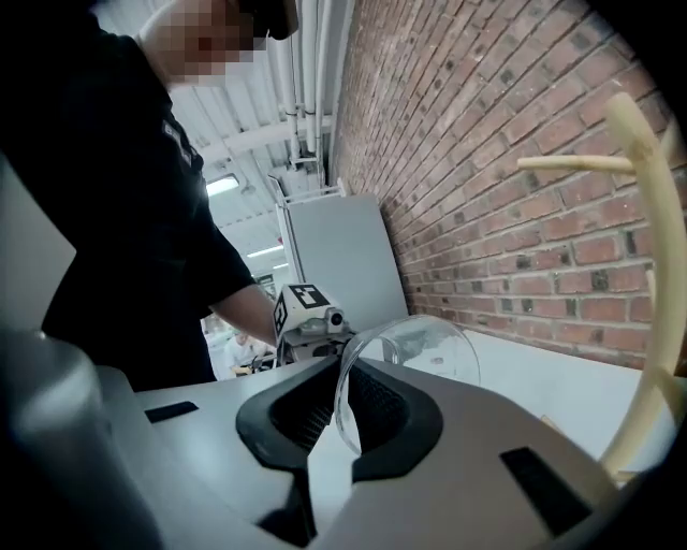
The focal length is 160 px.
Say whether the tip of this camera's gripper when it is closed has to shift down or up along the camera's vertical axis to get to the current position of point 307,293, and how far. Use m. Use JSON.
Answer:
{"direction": "up", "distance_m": 0.026}

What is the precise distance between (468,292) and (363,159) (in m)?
1.056

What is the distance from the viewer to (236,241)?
3169mm

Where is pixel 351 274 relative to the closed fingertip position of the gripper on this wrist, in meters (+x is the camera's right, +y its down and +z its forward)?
(0.044, -0.059, 0.704)

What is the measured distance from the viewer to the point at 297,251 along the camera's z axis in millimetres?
777

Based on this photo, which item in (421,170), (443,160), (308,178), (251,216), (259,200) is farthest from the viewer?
(251,216)

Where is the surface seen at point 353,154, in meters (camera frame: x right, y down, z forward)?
(0.076, -0.972, 1.122)

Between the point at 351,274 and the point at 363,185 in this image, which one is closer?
the point at 351,274

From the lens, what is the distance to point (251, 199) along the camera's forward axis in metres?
2.511

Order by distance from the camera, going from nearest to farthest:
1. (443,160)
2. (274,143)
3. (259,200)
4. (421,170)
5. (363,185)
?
(443,160)
(421,170)
(363,185)
(274,143)
(259,200)

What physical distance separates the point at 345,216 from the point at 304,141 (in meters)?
1.541

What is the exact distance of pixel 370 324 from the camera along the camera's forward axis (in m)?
0.802

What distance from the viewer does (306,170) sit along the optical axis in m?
1.956

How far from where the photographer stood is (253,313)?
0.294m

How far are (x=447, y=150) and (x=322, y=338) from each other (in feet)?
2.088

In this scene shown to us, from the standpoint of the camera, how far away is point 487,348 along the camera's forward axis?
366 millimetres

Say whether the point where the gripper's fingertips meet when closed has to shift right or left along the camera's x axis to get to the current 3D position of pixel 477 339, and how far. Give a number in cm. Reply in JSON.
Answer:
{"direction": "right", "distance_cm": 45.1}

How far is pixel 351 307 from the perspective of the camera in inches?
31.27

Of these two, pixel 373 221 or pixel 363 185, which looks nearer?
pixel 373 221

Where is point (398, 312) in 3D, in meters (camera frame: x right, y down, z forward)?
(0.293, 0.196, 0.835)

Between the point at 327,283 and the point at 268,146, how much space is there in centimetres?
212.8

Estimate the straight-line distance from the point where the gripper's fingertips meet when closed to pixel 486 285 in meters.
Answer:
0.543

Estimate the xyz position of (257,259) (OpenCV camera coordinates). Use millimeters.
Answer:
(-1861, -346, 3223)

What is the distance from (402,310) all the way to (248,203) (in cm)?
309.0

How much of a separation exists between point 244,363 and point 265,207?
274.3 cm

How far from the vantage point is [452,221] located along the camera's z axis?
489mm
